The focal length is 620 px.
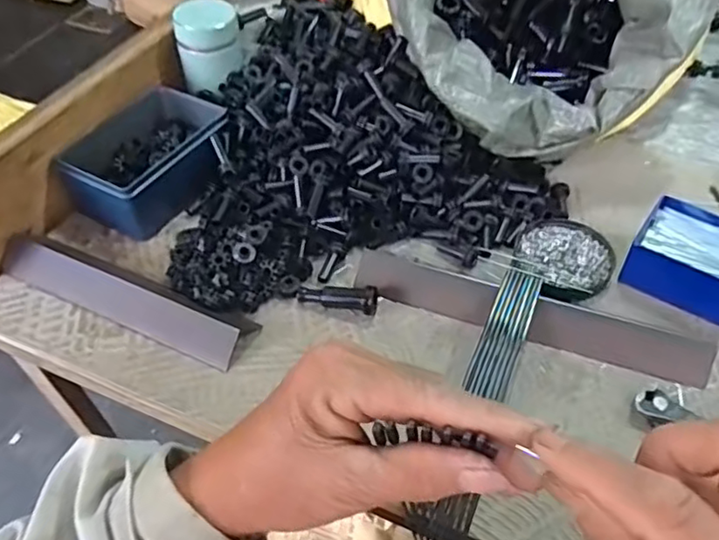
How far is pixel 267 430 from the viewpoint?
0.224m

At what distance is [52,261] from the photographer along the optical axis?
0.561m

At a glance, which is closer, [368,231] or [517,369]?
[517,369]

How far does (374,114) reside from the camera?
595 millimetres

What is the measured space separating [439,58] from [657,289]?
10.95 inches

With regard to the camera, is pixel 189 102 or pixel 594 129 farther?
pixel 189 102

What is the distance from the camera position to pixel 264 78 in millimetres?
651

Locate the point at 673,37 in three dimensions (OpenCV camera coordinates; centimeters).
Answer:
(27.5, -20.4, 54.5)

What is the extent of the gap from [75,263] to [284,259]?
193mm

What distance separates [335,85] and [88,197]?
26.0 centimetres

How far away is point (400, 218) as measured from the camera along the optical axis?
56.8cm

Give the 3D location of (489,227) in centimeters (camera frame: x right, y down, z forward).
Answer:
(12.0, -3.9, 56.9)

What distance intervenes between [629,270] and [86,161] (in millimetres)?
517

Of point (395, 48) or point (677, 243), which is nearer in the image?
point (677, 243)

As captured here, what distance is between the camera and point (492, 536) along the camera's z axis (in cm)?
38.9

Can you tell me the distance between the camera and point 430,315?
51.5cm

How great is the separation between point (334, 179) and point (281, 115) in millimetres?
93

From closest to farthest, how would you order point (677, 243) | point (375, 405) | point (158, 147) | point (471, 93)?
point (375, 405)
point (677, 243)
point (471, 93)
point (158, 147)

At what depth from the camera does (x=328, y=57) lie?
62.8cm

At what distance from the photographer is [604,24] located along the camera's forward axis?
2.069 feet

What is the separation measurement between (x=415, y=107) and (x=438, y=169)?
0.067 metres

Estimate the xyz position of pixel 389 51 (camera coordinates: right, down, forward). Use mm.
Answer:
(30, -220, 630)

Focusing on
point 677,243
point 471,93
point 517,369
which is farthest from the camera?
point 471,93
